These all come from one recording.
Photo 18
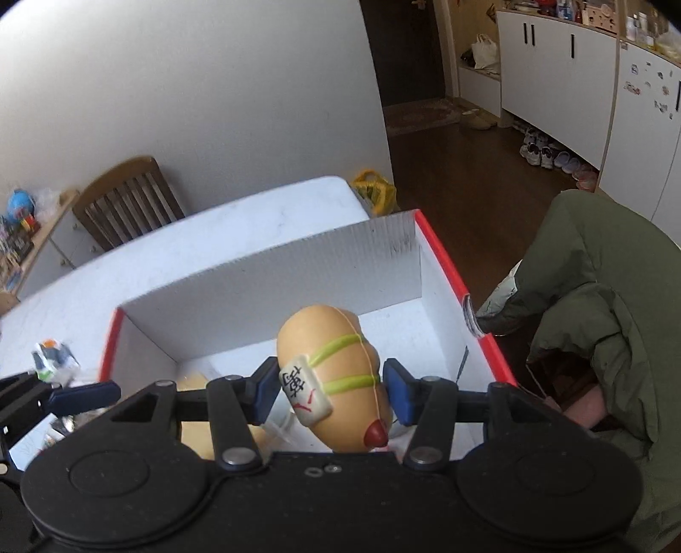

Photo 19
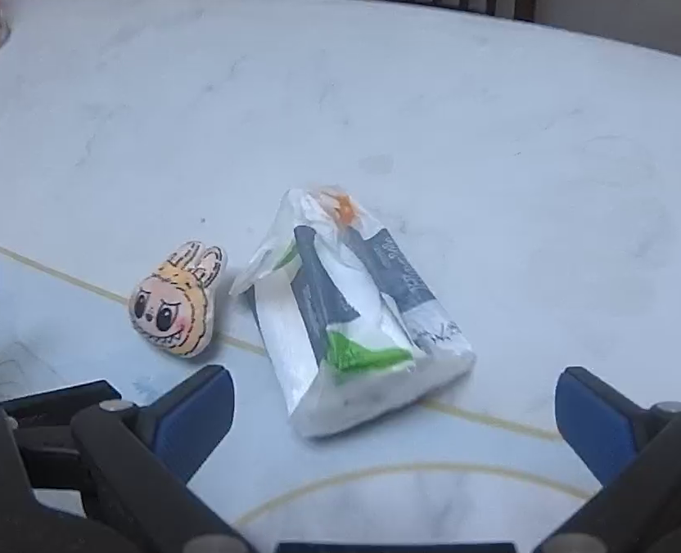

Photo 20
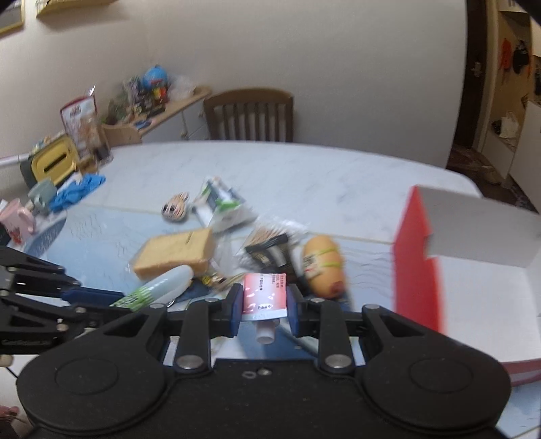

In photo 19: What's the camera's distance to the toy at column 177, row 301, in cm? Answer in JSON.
{"answer_cm": 27.2}

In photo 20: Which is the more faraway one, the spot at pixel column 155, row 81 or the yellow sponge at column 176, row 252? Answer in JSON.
{"answer": "spot at pixel column 155, row 81"}

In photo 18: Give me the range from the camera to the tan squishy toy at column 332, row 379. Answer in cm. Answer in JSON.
{"answer_cm": 11.2}

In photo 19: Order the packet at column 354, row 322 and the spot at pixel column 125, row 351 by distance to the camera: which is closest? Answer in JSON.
{"answer": "packet at column 354, row 322"}

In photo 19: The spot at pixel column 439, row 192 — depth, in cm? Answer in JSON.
{"answer_cm": 32.4}

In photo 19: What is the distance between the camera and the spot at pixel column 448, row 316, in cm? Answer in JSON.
{"answer_cm": 27.4}

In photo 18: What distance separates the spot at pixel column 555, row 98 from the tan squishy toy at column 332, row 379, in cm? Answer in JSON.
{"answer_cm": 205.8}

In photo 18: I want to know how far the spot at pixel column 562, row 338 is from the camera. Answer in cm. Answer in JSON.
{"answer_cm": 33.1}

